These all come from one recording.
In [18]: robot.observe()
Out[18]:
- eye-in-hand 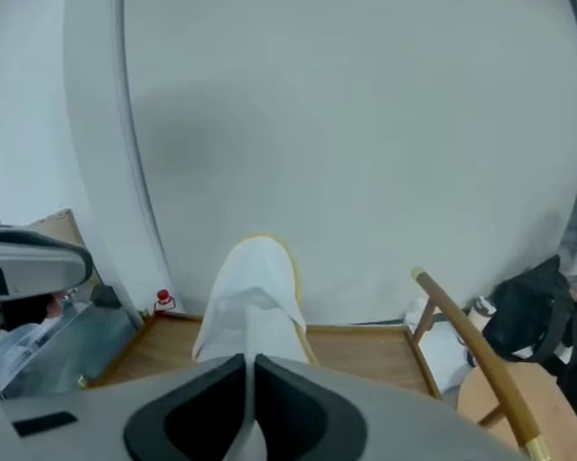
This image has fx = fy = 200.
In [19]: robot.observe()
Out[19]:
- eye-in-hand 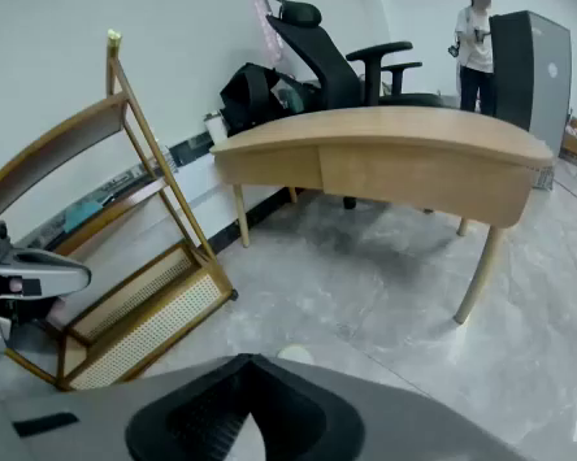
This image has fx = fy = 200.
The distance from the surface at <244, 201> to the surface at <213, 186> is 20 cm.
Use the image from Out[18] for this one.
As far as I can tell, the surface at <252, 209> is 50 cm from the camera.
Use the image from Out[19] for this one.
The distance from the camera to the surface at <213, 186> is 79 cm.
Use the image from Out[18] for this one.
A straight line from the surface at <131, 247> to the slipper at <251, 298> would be 49 cm long.
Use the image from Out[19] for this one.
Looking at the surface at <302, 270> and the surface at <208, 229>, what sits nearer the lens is the surface at <302, 270>.
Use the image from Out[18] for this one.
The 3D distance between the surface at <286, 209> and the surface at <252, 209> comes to 9 cm.
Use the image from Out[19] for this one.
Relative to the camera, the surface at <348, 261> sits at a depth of 72 cm.
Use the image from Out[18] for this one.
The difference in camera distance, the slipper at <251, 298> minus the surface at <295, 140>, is -31 cm.
